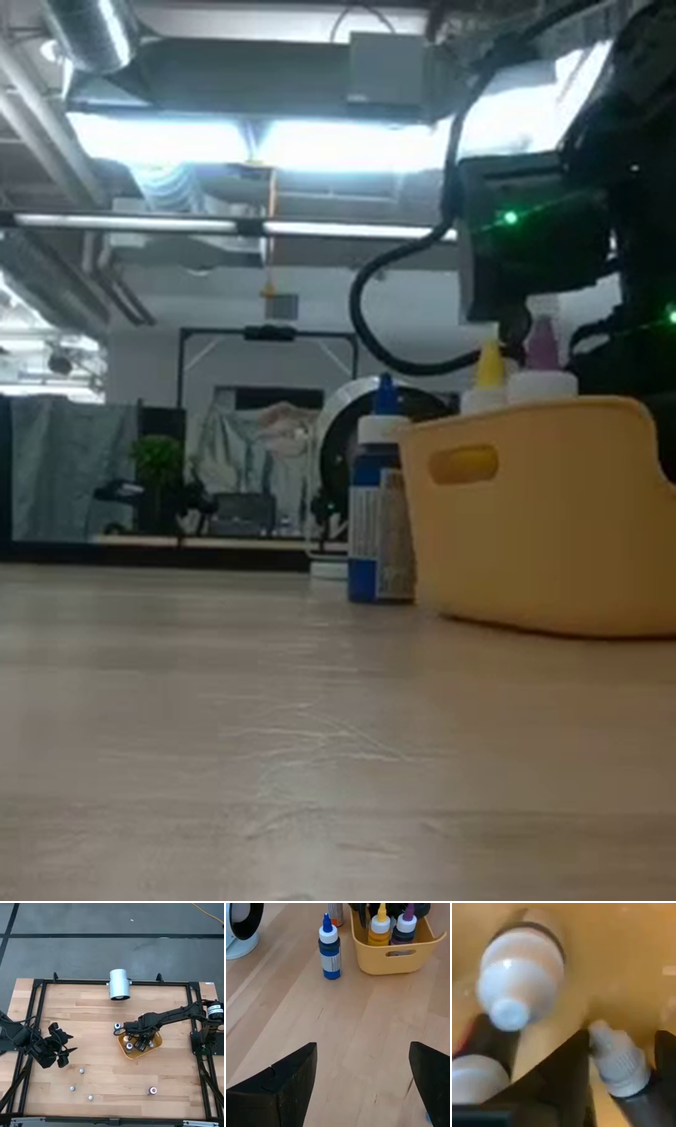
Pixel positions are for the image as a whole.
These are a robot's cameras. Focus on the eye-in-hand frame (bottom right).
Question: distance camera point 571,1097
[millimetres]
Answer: 70 millimetres.

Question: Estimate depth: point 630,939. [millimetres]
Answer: 94 millimetres.

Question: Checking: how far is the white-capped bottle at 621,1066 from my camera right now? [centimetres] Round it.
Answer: 9 centimetres.

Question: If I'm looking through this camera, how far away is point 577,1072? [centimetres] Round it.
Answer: 8 centimetres.

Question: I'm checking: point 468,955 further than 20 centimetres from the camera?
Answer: Nope.

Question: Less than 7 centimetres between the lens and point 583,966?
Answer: Nope.

